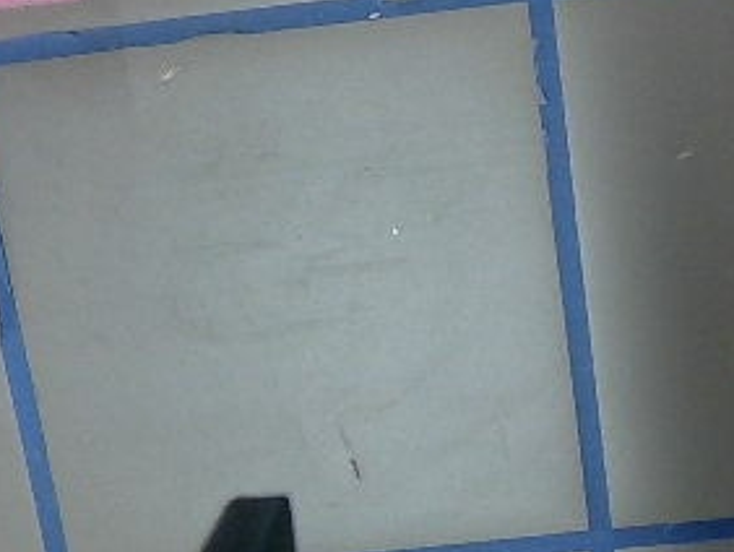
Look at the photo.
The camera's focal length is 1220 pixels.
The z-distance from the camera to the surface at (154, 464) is 54.8 cm.
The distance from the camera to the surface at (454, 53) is 47.9 cm.
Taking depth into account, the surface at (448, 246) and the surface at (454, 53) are 7.8 cm apart.
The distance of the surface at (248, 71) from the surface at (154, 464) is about 17.5 cm.
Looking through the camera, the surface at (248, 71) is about 49.6 cm away.
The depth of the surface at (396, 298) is 50.9 cm.
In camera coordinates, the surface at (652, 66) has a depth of 46.5 cm.
